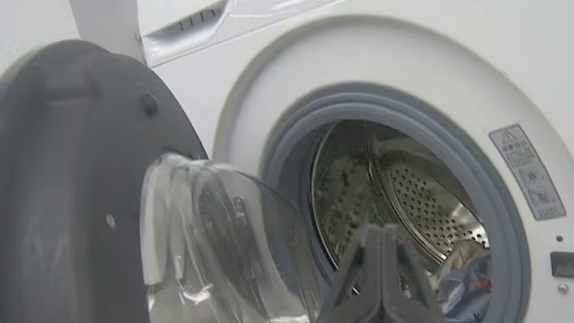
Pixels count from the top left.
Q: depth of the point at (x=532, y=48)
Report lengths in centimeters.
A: 27.7
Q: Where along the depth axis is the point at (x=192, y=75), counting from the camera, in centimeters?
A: 53.8
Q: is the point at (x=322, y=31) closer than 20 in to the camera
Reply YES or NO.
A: YES
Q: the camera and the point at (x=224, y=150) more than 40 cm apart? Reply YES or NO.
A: YES
